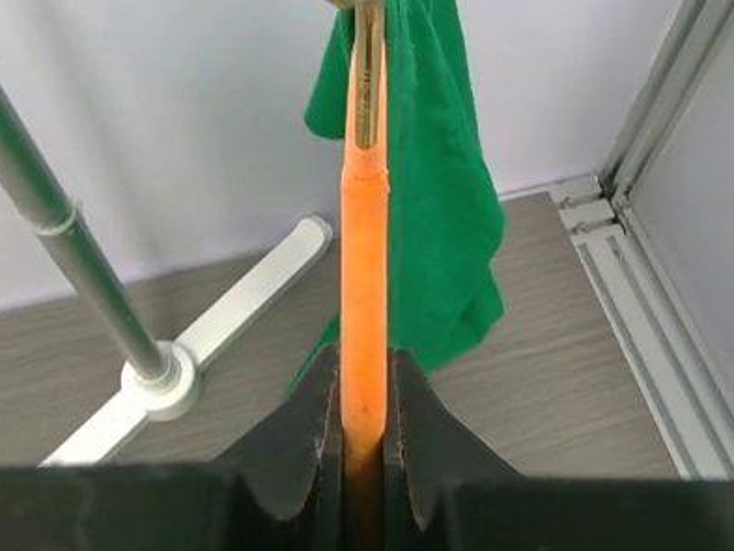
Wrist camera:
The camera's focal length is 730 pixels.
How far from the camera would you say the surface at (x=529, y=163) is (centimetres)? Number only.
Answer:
66.9
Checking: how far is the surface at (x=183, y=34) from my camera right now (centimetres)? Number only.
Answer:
44.1
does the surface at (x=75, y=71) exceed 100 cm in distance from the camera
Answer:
No.
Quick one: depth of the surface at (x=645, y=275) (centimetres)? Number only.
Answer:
66.5
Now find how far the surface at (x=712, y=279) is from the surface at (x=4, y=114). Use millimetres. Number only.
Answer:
553
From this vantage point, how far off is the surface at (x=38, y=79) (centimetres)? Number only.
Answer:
43.8
